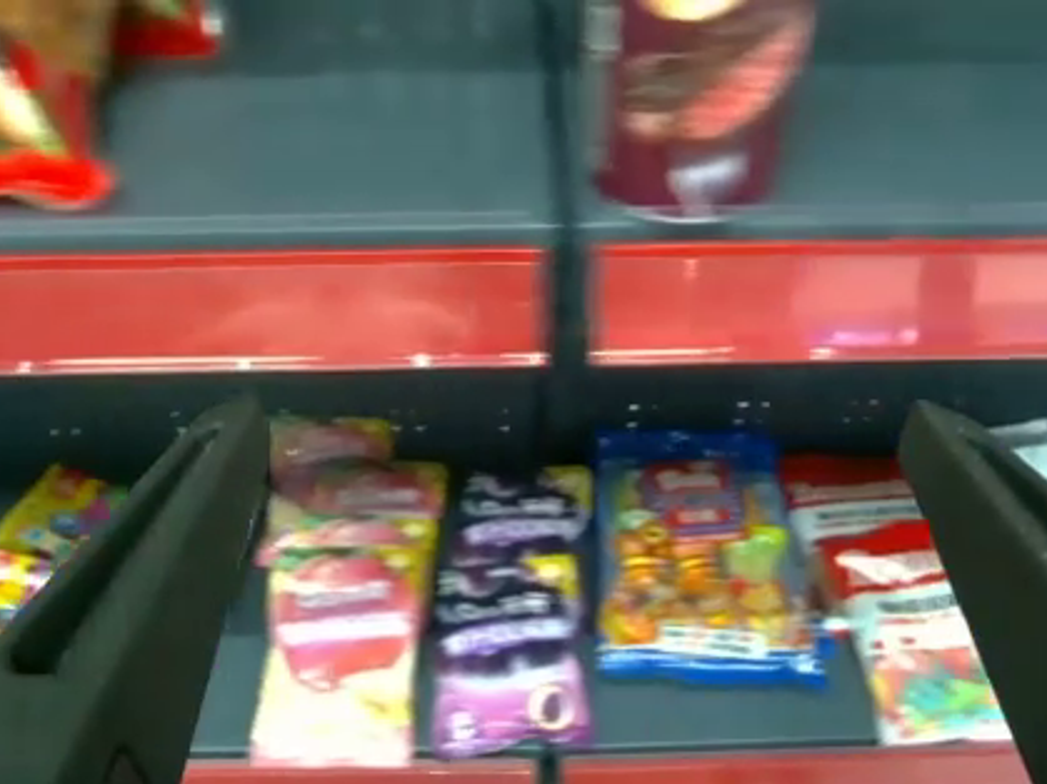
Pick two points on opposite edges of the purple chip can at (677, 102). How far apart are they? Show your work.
True size: about 5.2 cm
Edge pixels: (611, 94), (782, 115)
Size in the image = sqrt((782 - 611)^2 + (115 - 94)^2) = 172 px
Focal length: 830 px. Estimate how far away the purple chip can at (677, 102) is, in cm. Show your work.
Distance = focal length * true size / size in the image = 830 * 5.2 / 172 = 25.1 cm
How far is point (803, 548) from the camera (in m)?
0.661
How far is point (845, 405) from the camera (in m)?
0.736
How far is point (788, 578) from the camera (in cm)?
63.8
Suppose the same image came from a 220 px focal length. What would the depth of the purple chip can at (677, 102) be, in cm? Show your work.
Distance = focal length * true size / size in the image = 220 * 5.2 / 172 = 6.7 cm
